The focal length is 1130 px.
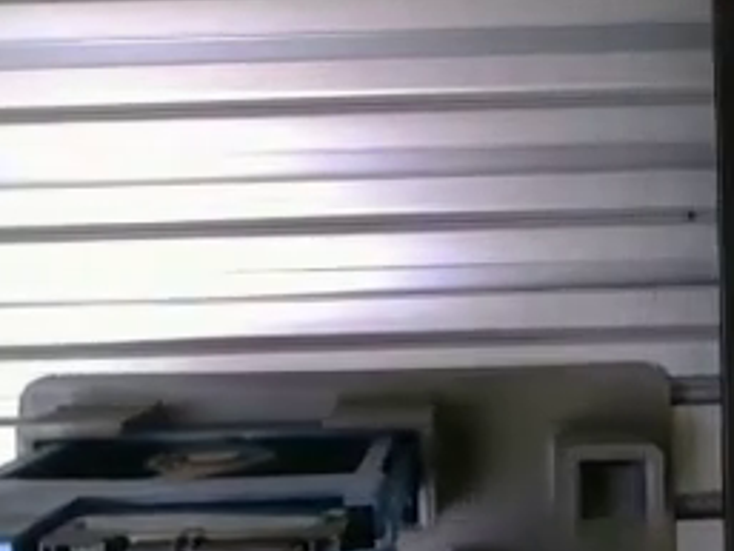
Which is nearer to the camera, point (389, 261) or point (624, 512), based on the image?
point (624, 512)

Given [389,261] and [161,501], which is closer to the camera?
[161,501]

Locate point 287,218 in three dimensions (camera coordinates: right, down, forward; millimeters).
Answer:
(-26, -19, 383)

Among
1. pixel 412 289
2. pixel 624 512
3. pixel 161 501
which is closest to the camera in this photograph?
pixel 161 501

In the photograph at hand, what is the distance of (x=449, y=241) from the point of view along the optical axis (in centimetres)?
37.7

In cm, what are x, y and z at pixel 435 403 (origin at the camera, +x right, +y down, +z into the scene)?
(2.3, 4.3, 37.5)

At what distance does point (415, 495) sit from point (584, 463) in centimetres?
5.5

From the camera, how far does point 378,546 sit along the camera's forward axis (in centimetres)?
23.3

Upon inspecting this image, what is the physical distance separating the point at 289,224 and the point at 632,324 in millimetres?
119

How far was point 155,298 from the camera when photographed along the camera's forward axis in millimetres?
387

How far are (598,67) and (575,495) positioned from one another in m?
0.141

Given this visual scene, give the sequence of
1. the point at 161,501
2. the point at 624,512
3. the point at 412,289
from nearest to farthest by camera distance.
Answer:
1. the point at 161,501
2. the point at 624,512
3. the point at 412,289

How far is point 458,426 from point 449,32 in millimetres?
131

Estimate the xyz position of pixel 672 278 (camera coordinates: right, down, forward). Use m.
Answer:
(0.102, 0.001, 0.371)

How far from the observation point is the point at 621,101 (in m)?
0.371

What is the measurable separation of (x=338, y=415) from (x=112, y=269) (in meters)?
0.092

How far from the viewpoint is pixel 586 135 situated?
373mm

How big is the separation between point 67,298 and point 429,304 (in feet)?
0.400

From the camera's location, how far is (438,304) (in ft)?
1.241

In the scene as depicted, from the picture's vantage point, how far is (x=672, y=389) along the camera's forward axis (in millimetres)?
371

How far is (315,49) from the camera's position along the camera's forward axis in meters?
0.381

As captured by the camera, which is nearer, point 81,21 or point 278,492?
point 278,492

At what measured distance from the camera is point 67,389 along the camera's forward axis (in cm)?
38.7
